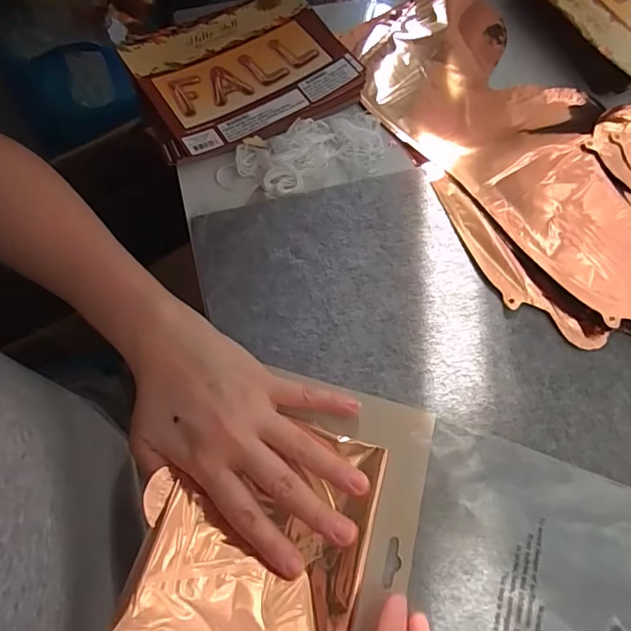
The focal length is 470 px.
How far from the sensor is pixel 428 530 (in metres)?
0.33

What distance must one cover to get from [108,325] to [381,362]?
0.20 meters

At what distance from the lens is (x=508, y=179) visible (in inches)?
16.36

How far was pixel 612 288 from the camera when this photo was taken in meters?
0.38

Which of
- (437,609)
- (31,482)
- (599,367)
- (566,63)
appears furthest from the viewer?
(566,63)

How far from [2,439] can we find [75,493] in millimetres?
85

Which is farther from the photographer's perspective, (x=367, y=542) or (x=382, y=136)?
(x=382, y=136)

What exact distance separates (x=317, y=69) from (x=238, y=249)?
215 mm

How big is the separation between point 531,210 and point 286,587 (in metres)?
0.34

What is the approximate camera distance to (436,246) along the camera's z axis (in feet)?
1.31

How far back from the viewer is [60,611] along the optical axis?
281 mm

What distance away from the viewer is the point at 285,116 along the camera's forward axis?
17.17 inches

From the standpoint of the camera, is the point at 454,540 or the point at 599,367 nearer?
the point at 454,540

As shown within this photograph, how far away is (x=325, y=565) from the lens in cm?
31.9

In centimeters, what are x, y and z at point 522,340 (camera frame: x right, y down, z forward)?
(16.3, 1.7, 37.2)

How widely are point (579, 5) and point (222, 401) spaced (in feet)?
1.78

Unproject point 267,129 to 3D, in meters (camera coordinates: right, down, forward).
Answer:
(-0.046, -0.180, 0.434)

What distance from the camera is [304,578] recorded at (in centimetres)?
31.4

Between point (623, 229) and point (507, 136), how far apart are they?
0.453 ft

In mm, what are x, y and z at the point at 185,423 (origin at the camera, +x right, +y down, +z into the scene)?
(-83, 67, 315)

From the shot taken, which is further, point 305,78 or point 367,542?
point 305,78

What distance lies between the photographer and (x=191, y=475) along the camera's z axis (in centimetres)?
31.6

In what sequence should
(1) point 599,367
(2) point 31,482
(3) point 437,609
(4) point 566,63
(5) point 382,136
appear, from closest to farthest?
1. (2) point 31,482
2. (3) point 437,609
3. (1) point 599,367
4. (5) point 382,136
5. (4) point 566,63
